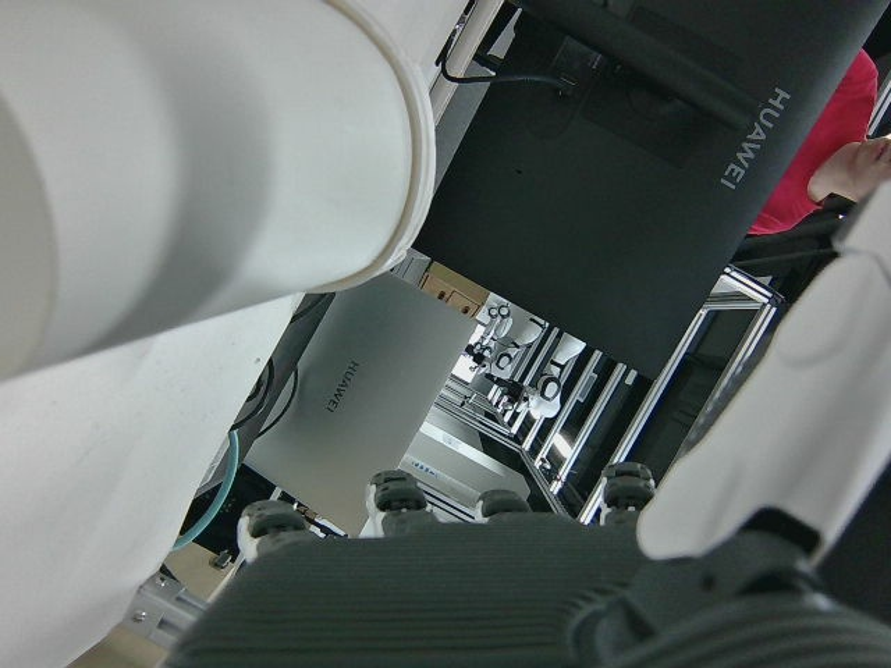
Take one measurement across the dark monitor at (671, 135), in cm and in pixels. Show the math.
True span ~ 30.7 cm
Edge pixels: (510, 47), (770, 190)
Span in the image = sqrt((770 - 510)**2 + (190 - 47)**2) = 297 px
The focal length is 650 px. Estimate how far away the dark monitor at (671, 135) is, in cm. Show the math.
Distance from the camera = focal length * true span / span in the image = 650 * 30.7 / 297 = 67.2 cm
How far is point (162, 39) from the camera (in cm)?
13.2
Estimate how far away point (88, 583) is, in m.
0.35
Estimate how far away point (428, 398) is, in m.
0.79
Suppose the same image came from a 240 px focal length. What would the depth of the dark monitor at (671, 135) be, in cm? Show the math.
Distance from the camera = focal length * true span / span in the image = 240 * 30.7 / 297 = 24.8 cm
